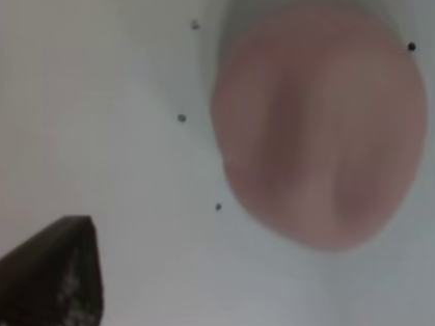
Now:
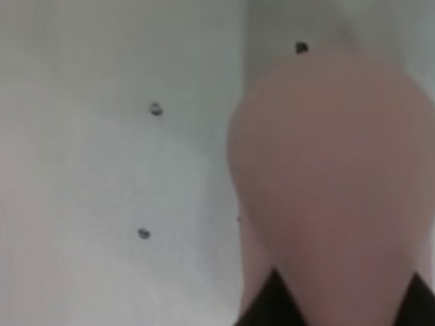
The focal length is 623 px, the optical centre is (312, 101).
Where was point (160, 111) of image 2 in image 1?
[197, 28]
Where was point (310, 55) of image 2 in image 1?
out of view
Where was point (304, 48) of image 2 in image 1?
out of view
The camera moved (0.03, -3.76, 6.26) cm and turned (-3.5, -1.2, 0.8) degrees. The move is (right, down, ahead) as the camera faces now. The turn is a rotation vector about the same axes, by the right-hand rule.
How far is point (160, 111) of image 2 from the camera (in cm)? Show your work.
In image 1: (197, 28)
Lens distortion: small
Without the rotation = (197, 28) rotated by (3.5, 1.2, -0.8) degrees = (208, -9)
Shift in y = -9 - 111 = -120 px
Pixels from centre = -9 - 101 = -110 px
Depth = (focal length * move down - pixels from centre * move ahead) / shift = (623 * (-3.76) - (-110) * 6.26) / (-120) = (-2342.48 - (-688.6)) / (-120) = -1653.88 / (-120) = 13.8 cm
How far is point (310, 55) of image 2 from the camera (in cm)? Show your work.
In image 1: out of view, so can't triangulate
Depth: about 12.9 cm
